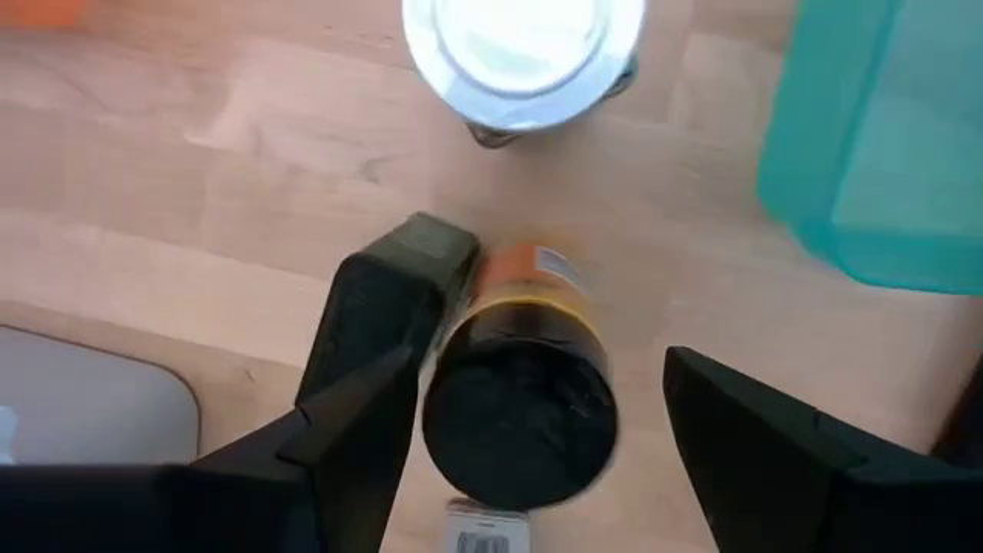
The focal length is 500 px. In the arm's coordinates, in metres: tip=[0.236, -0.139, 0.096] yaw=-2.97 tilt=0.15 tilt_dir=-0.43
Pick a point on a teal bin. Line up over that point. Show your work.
Teal bin: at (871, 158)
Where the gripper would land: (541, 362)
Offset right in the picture: about 0.121 m
Offset up in the picture: about 0.041 m
Picture right, in the arm's axes = (cos(yaw), sin(yaw)) = (cos(-2.97), sin(-2.97)) = (-0.985, -0.171)
Picture up, in the arm's axes = (-sin(yaw), cos(yaw)) = (0.171, -0.985)
Move = offset right * picture right + offset up * picture up = 0.121 * (-0.985, -0.171) + 0.041 * (0.171, -0.985) = (-0.112, -0.061) m
New position = tip + move = (0.236, -0.139) + (-0.112, -0.061) = (0.124, -0.200) m
Length of the move = sqrt((-0.112)^2 + (-0.061)^2) = 0.128 m
Lined up before the move (within 0.02 m)? 0.128 >= 0.02, so no
